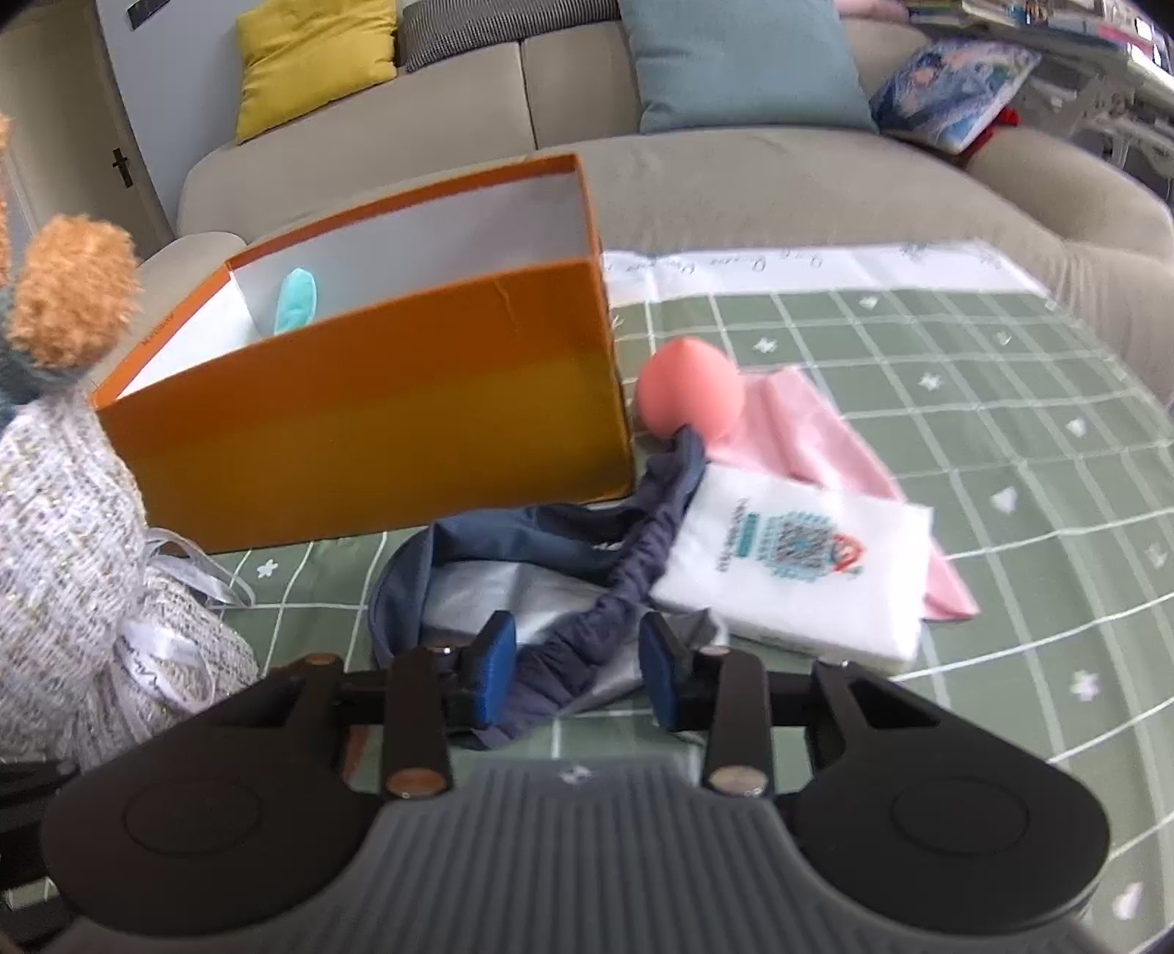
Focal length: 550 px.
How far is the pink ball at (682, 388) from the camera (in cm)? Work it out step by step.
True size: about 5.1 cm
Opposite edges: (637, 381), (744, 399)
Size in the image = sqrt((744 - 637)^2 + (399 - 381)^2) = 109 px
Depth = focal length * true size / size in the image = 550 * 5.1 / 109 = 25.7 cm
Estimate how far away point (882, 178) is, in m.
0.52
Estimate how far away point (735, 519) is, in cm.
20.5
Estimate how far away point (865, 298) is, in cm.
33.8
